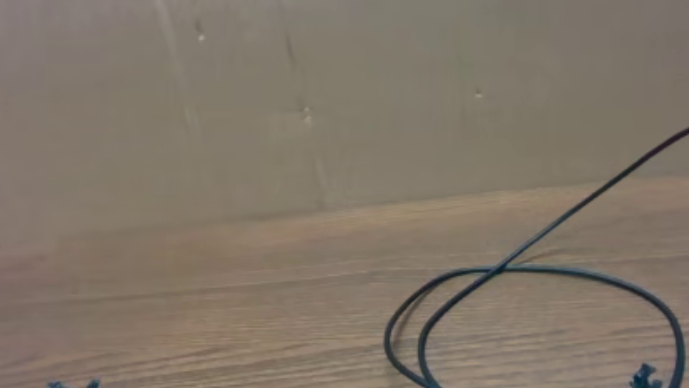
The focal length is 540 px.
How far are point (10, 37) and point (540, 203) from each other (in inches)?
25.25

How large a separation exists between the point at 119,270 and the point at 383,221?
30.7 cm

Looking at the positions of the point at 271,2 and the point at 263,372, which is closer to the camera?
the point at 263,372

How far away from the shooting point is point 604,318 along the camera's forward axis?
0.385m

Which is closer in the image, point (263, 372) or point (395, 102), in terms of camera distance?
point (263, 372)

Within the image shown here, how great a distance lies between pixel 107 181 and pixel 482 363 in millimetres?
542

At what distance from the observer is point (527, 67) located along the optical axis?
0.567 metres

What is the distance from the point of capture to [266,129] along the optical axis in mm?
644

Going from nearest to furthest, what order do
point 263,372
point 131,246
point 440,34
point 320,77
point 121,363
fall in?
point 263,372, point 121,363, point 440,34, point 320,77, point 131,246

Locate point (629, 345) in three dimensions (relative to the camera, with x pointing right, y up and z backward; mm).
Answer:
(193, -102, -355)

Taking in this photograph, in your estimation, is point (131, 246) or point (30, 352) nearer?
point (30, 352)

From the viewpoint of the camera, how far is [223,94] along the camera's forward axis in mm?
638

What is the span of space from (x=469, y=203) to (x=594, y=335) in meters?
0.254

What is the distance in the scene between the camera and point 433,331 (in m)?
0.409

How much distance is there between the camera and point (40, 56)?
26.02 inches

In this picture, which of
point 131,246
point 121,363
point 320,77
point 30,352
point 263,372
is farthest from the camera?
point 131,246

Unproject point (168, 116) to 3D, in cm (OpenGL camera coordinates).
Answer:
(-21.0, 9.2, -66.0)

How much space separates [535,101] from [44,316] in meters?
0.557

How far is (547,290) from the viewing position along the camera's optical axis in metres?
0.429

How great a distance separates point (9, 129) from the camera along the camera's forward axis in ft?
2.316

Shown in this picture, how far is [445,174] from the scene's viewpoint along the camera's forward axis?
0.625 m

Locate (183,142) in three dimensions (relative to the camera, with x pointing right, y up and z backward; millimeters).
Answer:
(-196, 61, -670)

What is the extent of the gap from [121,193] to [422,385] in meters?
0.511
